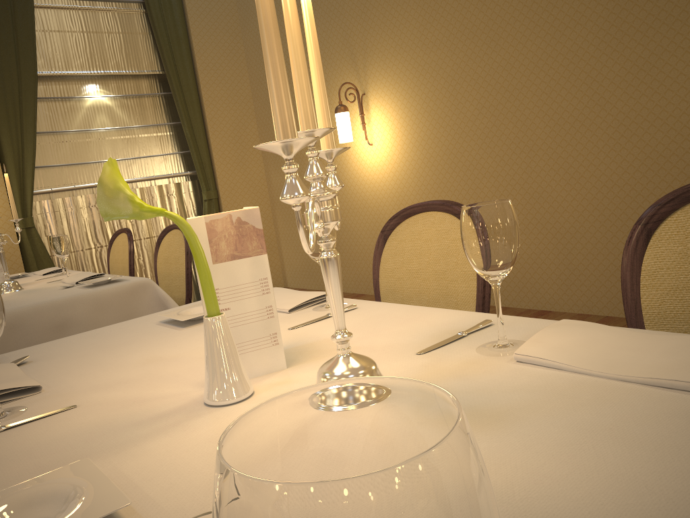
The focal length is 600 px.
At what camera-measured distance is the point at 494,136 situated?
395cm

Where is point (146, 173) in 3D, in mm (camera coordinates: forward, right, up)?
(5724, -1901, 816)

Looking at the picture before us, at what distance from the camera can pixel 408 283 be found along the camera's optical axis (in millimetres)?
1718

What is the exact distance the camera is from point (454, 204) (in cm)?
161

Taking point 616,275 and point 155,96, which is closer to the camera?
point 616,275

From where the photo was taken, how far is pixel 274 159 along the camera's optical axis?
6.07m

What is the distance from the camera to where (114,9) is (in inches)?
213

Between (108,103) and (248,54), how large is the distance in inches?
57.6

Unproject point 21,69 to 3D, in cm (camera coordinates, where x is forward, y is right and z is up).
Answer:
(487, -264, 154)

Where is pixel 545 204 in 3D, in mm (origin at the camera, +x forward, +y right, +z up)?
(3761, 1262, 341)

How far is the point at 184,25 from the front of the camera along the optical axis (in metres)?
5.73

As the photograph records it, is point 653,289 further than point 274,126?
Yes

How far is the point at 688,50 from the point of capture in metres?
2.96

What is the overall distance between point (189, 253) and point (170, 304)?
39 centimetres

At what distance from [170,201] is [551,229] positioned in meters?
3.66

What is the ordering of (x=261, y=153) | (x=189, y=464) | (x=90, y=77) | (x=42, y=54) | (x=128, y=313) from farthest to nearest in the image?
1. (x=261, y=153)
2. (x=90, y=77)
3. (x=42, y=54)
4. (x=128, y=313)
5. (x=189, y=464)

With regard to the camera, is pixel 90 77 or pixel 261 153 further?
pixel 261 153

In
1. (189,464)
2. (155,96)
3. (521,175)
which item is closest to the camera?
(189,464)

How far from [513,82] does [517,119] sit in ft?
0.75

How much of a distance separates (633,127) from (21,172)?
452cm

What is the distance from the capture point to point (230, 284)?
0.95 meters

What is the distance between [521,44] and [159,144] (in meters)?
3.60

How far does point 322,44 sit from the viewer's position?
5121 mm
